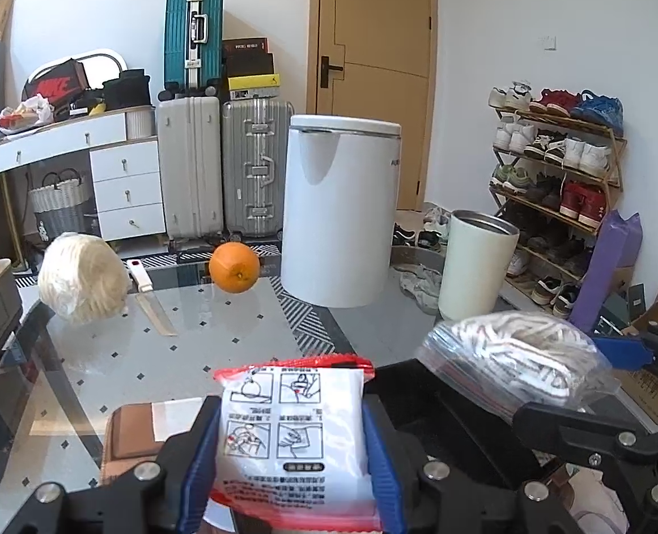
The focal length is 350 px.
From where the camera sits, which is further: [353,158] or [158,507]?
[353,158]

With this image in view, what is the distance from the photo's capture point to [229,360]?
1.028 ft

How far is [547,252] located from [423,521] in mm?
1638

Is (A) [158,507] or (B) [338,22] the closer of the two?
(A) [158,507]

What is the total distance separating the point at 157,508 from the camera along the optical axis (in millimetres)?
57

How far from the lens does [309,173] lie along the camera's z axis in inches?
14.55

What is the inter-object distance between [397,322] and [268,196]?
1392 mm

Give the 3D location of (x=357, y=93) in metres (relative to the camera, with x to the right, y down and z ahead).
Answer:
(0.206, -1.142, 2.083)

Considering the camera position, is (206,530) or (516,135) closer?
(206,530)

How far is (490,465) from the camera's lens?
0.190 m

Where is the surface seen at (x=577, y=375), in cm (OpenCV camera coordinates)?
(10.3, 3.9, 11.0)

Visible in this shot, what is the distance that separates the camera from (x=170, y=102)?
133.6 centimetres

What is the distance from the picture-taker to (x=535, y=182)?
147.7 cm

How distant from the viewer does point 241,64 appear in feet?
4.895

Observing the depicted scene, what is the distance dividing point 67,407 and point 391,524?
0.299 meters

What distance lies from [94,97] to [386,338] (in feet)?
5.762

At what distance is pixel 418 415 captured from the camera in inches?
9.60

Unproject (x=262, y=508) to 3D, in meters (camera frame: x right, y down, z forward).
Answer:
(-0.019, 0.074, 0.087)

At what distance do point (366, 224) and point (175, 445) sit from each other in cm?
34.0

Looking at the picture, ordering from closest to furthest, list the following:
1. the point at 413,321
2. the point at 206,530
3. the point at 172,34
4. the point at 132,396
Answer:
the point at 206,530 → the point at 132,396 → the point at 413,321 → the point at 172,34

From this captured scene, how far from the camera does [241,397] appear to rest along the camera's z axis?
4.23 inches

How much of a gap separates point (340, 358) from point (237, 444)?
52mm

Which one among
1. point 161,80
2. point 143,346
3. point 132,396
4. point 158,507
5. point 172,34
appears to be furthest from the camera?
point 161,80
